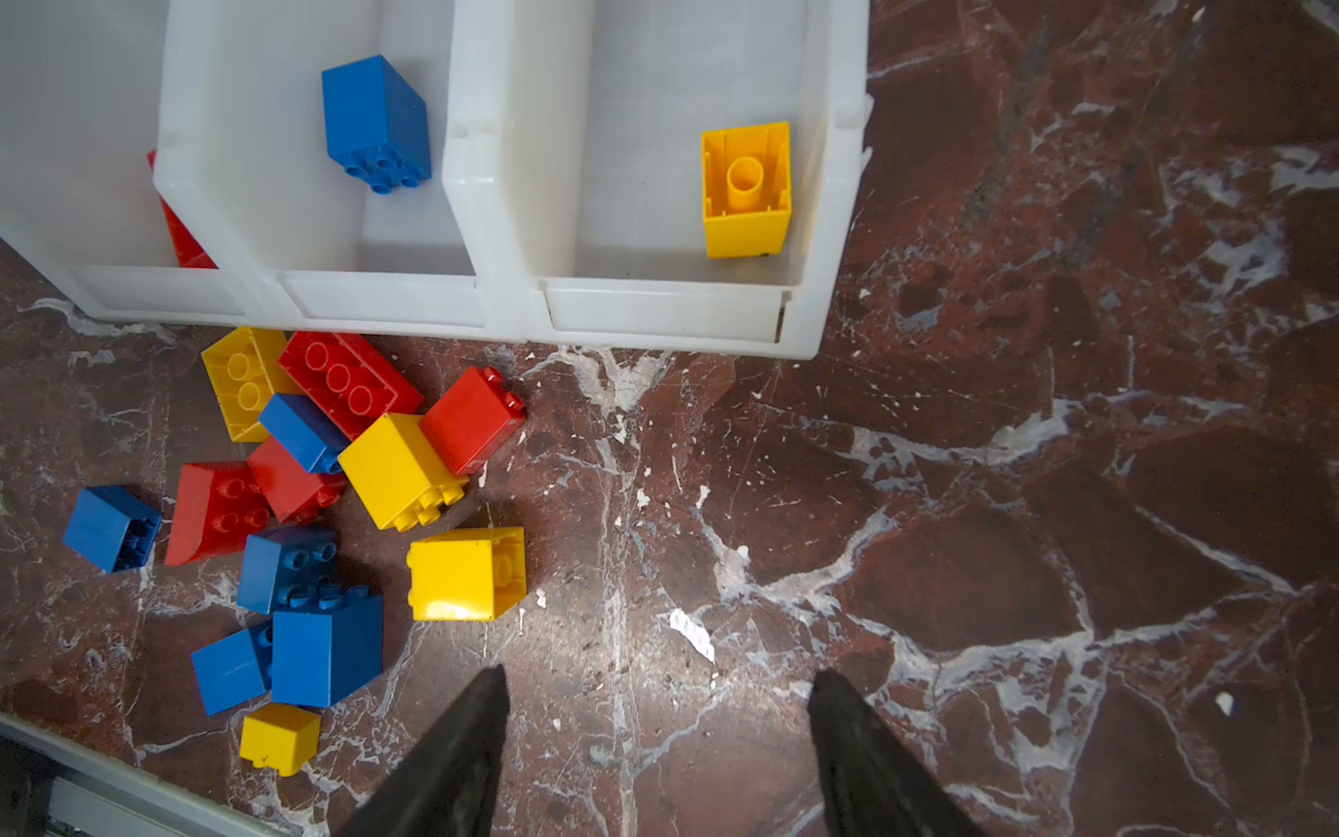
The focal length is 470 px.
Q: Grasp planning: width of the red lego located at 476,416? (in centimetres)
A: 4.3 cm
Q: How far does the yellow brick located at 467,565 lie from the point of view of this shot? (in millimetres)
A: 202 mm
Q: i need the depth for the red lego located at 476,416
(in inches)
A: 8.7 in
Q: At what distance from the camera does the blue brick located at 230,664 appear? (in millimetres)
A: 241 mm
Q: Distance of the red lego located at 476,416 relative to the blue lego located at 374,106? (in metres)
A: 0.138 m
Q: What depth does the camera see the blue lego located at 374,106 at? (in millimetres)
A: 212 mm
